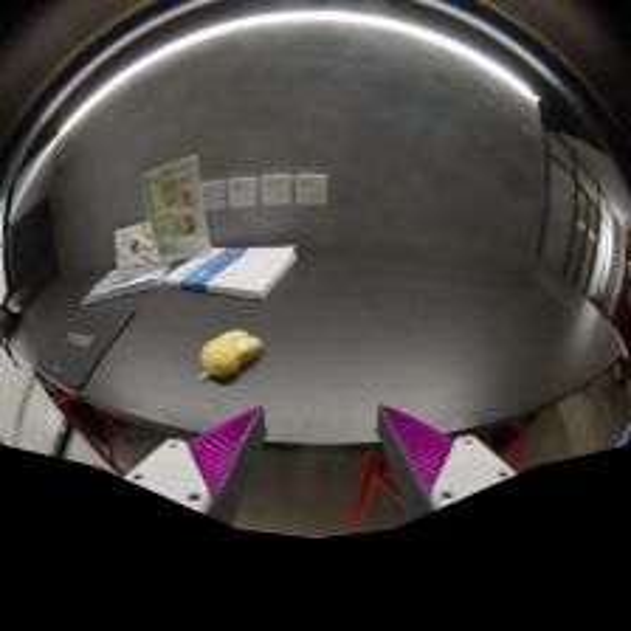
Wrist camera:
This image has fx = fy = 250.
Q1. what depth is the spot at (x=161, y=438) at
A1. 1075 mm.

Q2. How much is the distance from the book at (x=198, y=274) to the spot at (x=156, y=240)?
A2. Roughly 287 mm.

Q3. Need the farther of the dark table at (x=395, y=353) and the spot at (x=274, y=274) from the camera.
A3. The spot at (x=274, y=274) is the more distant one.

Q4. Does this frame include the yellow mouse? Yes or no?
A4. yes

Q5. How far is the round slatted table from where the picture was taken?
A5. No round slatted table in view, so I can't say.

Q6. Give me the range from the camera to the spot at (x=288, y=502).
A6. The depth is 868 mm.

